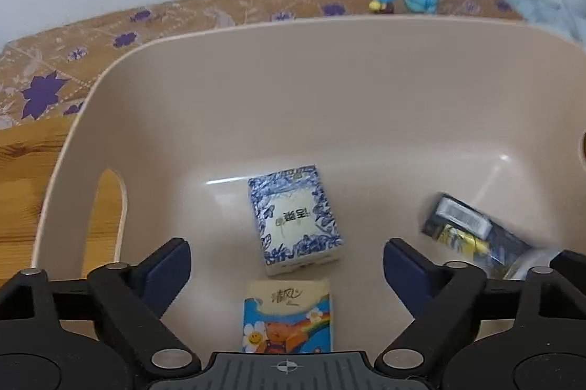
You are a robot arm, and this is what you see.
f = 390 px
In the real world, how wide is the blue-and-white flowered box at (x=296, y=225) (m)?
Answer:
0.045
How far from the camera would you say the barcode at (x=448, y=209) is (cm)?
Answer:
23.0
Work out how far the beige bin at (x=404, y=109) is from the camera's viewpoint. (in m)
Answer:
0.252
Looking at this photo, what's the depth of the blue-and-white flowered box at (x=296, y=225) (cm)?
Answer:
23.1
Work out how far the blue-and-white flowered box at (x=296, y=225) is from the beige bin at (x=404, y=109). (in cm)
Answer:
10.5
